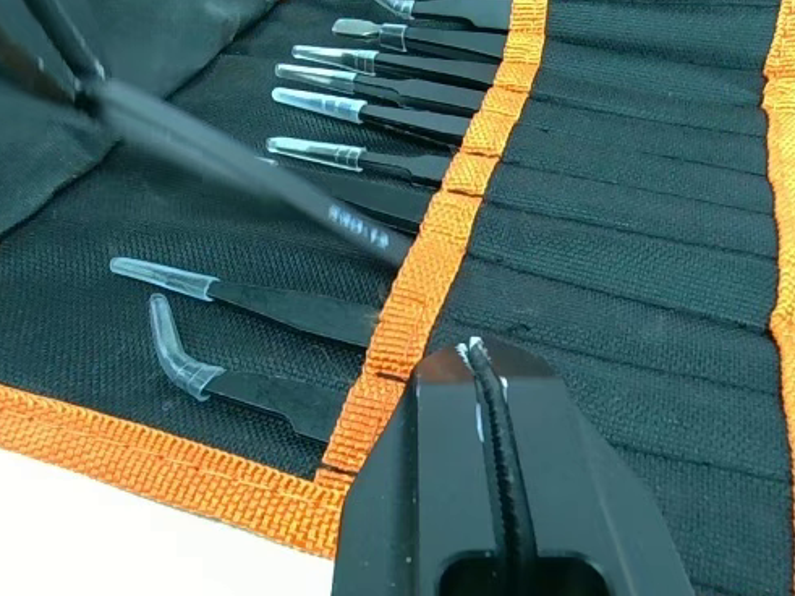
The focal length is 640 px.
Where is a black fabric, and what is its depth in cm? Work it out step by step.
Position in the image: (620, 259)
Endpoints: (457, 280), (776, 279)
Size in pixels = √((776 − 457)² + (280 − 279)²) = 319 px
True size ≈ 6.0 cm
Depth = focal length × true size / size in pixels = 640 × 6.0 / 319 = 12.0 cm
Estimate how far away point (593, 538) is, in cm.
5.8
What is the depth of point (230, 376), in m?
0.110
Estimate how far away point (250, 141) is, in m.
0.157
